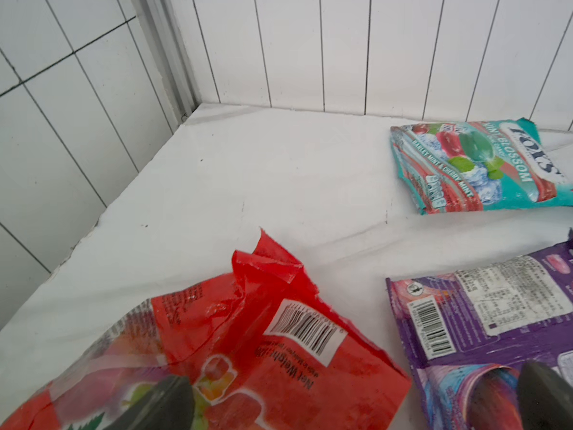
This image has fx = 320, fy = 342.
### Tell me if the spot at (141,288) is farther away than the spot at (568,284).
Yes.

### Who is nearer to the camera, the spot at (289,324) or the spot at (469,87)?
spot at (289,324)

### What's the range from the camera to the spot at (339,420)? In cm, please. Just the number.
14.1

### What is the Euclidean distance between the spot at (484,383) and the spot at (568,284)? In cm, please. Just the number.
9.1

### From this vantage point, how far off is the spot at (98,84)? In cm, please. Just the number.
36.2

